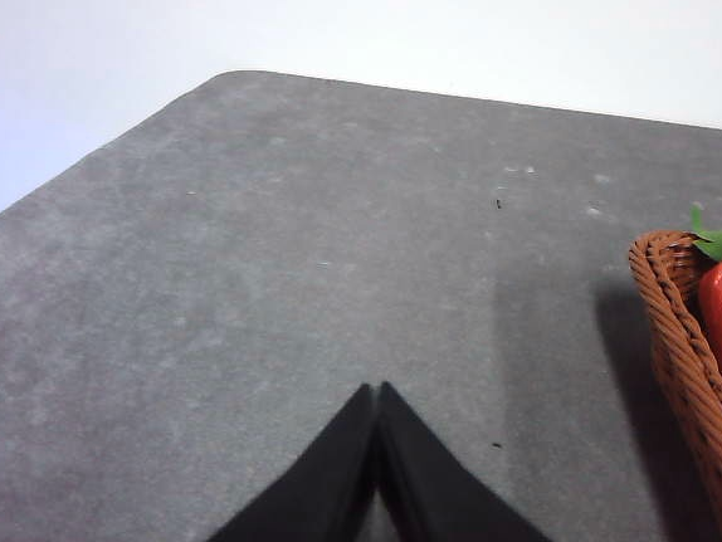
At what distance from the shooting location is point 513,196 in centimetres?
49.4

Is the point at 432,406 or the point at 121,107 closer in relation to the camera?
the point at 432,406

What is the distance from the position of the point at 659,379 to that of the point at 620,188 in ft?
0.90

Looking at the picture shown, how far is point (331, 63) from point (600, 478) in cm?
60.8

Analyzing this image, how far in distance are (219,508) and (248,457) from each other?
0.03m

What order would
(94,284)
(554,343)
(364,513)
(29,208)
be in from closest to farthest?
1. (364,513)
2. (554,343)
3. (94,284)
4. (29,208)

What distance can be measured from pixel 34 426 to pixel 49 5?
681mm

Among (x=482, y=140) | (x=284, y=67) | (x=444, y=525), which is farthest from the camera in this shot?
(x=284, y=67)

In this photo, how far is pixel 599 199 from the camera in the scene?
499 millimetres

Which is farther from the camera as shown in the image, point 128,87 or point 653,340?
point 128,87

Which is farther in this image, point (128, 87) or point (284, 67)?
point (128, 87)

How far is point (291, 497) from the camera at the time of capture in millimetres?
81

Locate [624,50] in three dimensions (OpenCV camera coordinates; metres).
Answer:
(0.310, -0.259, 0.660)

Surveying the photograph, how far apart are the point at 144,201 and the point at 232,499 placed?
0.900ft

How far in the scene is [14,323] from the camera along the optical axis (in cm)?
32.1

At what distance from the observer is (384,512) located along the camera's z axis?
4.16 inches

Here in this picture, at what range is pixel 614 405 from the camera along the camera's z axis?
29.4 centimetres

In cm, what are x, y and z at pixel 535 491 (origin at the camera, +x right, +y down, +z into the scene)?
(7.6, 9.6, 25.0)

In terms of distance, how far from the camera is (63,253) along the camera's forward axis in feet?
1.25

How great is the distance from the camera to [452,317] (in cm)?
34.7

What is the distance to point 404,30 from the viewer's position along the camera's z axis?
691mm

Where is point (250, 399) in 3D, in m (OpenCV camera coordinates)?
(-0.054, 0.063, 0.286)

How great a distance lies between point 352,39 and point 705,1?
0.40 meters
